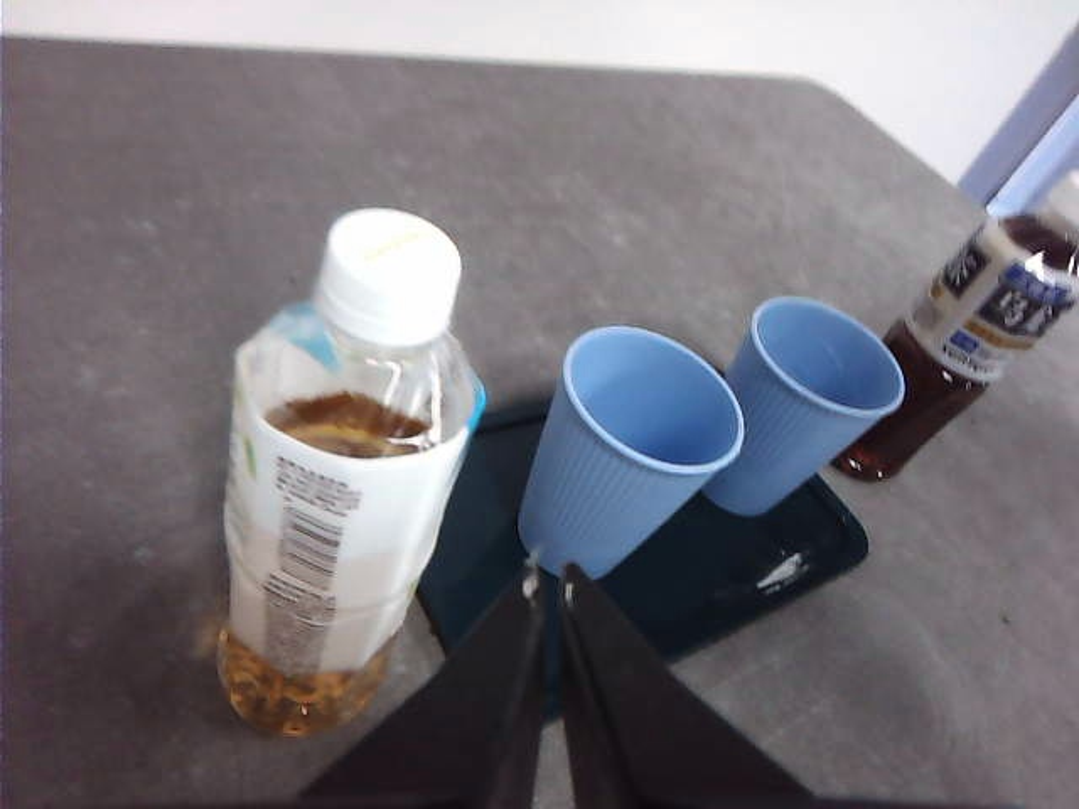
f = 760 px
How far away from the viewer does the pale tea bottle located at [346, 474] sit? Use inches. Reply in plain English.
The distance between the lens and the pale tea bottle located at [346, 474] is 7.2 in.

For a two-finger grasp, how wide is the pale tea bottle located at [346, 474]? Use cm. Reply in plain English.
Edge to edge, the pale tea bottle located at [346, 474] spans 6.0 cm.

